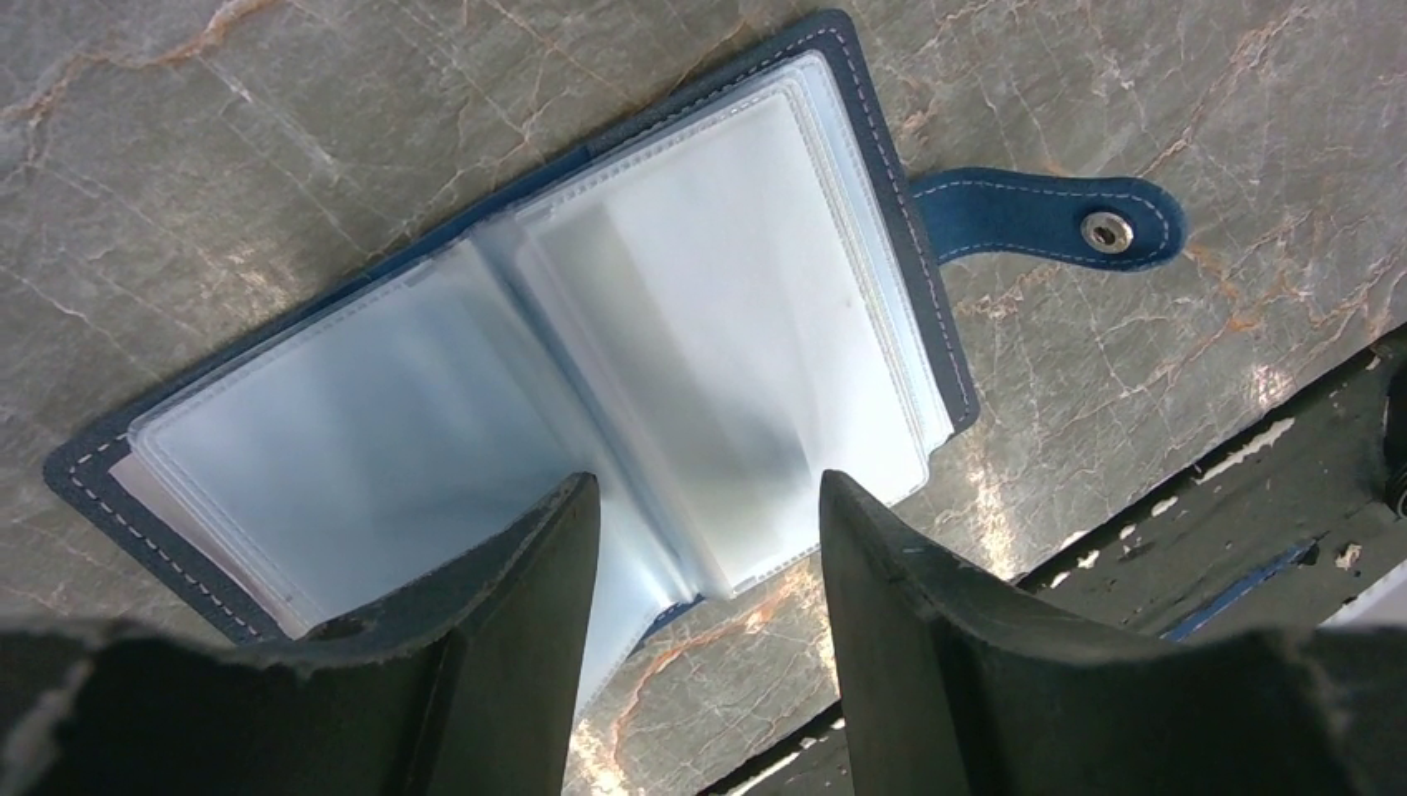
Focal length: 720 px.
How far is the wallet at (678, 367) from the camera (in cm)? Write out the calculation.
True size: about 18.4 cm
Edge pixels: (223, 629), (1015, 174)
Apparent size = sqrt((1015 - 223)^2 + (629 - 174)^2) = 913 px
Depth = focal length * true size / apparent size = 720 * 18.4 / 913 = 14.5 cm
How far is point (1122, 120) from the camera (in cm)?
17.8
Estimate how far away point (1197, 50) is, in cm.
18.0
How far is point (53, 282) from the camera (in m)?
0.110
